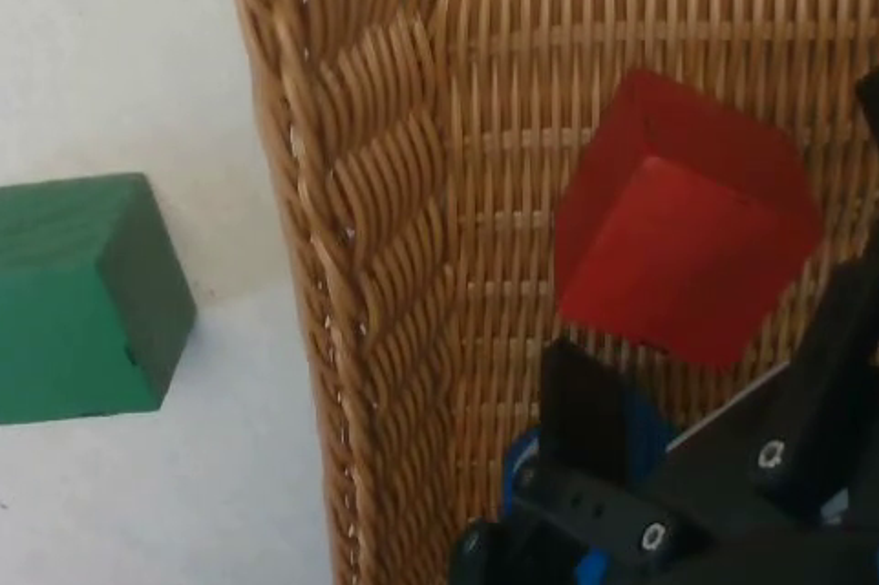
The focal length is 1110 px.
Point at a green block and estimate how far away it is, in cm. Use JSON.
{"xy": [75, 297], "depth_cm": 29.2}
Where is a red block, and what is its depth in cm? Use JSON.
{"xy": [680, 220], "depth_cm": 26.2}
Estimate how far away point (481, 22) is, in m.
0.290
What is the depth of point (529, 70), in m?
0.298
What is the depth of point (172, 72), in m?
0.307
